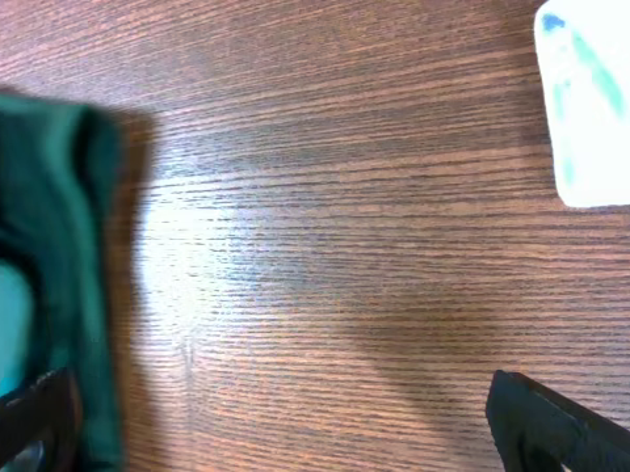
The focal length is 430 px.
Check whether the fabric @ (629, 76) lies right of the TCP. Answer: Yes.
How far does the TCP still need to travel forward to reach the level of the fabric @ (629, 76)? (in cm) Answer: 2.4 centimetres or so.
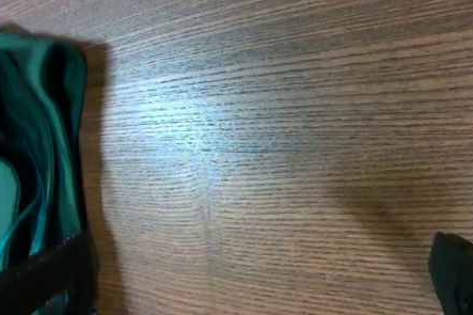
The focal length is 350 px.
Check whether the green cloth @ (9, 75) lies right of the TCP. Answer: No.
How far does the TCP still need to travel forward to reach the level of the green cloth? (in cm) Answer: 10.4 centimetres or so.
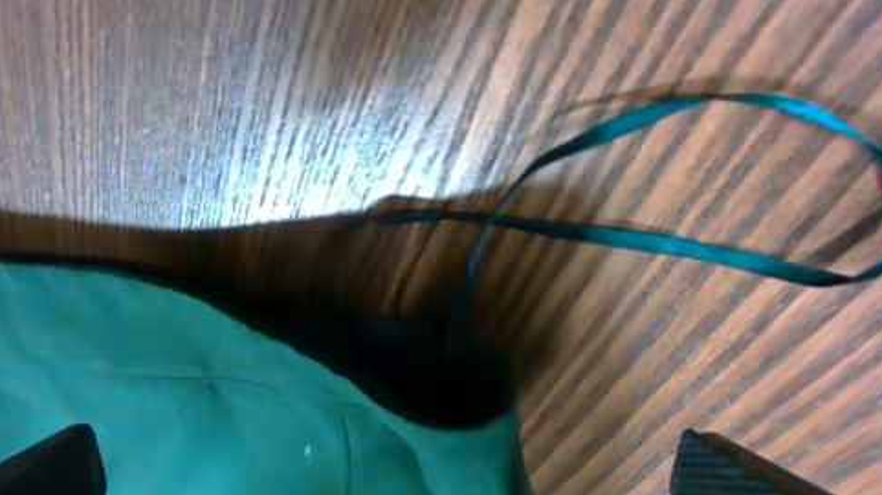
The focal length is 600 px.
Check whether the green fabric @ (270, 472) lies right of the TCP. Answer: No.
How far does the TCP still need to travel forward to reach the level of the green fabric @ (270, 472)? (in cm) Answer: 6.4 centimetres or so.
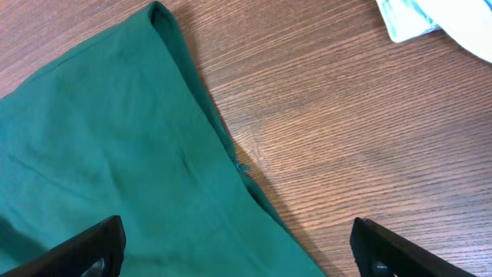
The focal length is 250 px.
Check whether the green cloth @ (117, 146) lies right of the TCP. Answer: No.
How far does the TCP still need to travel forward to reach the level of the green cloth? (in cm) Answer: 16.8 centimetres or so.
